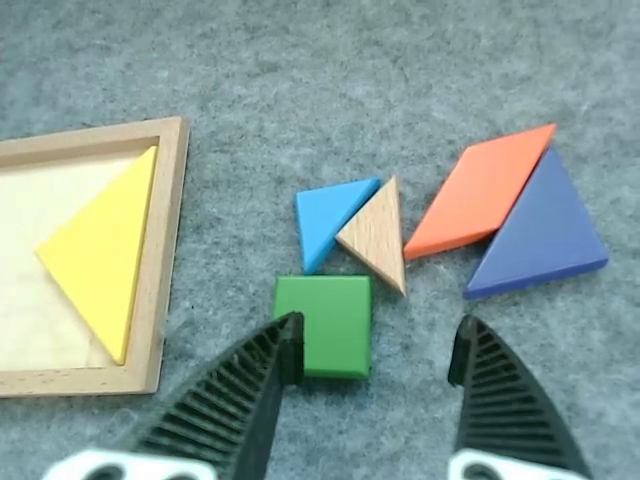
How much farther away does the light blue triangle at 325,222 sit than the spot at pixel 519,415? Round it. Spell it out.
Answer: Nine centimetres.
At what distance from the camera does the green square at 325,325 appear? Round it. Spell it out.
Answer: Fifteen centimetres.
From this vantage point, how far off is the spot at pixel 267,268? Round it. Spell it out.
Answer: Eighteen centimetres.
